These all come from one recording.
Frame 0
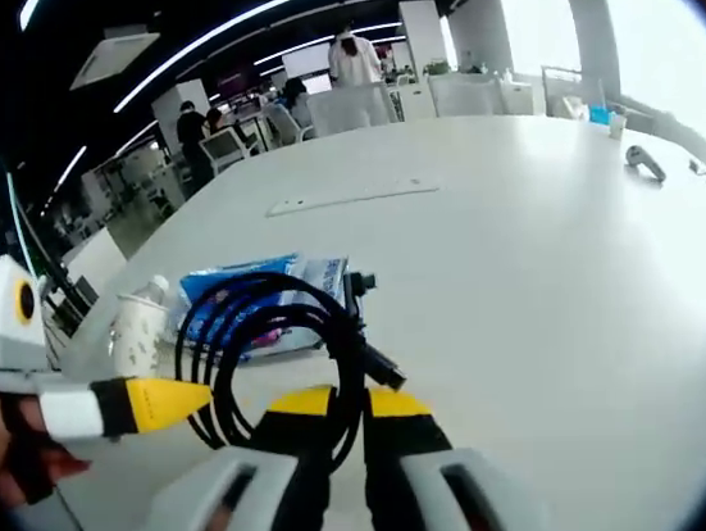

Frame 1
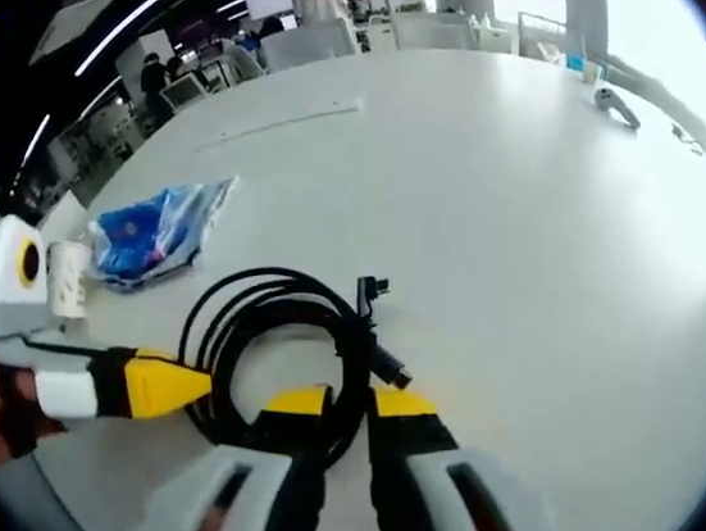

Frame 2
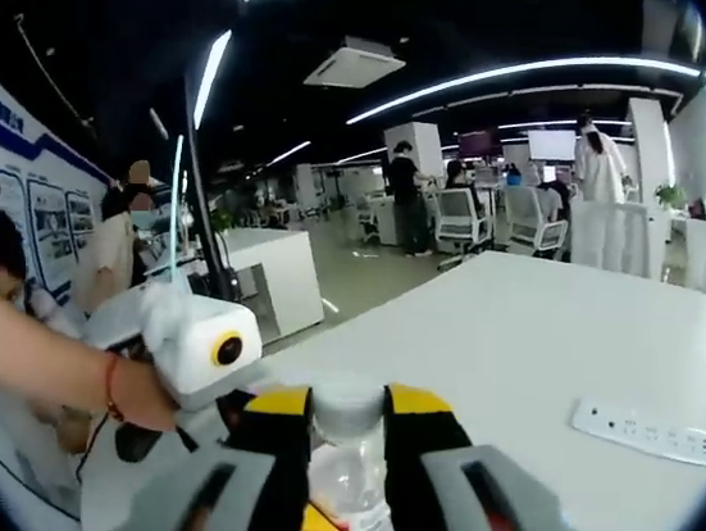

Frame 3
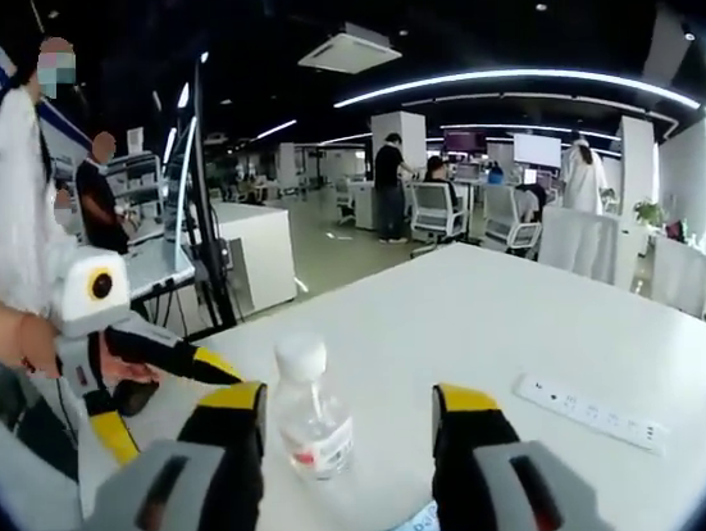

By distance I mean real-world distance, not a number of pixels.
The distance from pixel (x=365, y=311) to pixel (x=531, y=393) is 0.35 m.
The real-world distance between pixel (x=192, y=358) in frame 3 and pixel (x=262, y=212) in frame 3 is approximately 1.88 m.
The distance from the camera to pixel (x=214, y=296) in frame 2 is 0.49 m.
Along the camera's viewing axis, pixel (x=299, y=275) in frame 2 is 1.93 m out.
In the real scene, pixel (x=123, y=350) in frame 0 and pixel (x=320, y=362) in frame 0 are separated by 0.20 m, point to point.
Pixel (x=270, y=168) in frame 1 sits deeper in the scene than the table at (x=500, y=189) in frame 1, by 0.08 m.
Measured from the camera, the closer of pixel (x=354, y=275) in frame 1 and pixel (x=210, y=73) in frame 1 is pixel (x=354, y=275) in frame 1.
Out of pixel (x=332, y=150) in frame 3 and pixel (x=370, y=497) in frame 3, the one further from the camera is pixel (x=332, y=150) in frame 3.
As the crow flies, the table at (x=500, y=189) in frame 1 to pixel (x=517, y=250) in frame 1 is 0.07 m.
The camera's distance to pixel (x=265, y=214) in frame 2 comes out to 5.11 m.
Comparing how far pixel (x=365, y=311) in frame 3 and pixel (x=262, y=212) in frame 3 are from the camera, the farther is pixel (x=262, y=212) in frame 3.
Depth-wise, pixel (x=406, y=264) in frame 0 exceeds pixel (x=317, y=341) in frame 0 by 0.07 m.
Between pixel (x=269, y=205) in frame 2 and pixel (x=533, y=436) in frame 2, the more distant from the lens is pixel (x=269, y=205) in frame 2.
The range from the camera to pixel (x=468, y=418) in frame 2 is 0.26 m.
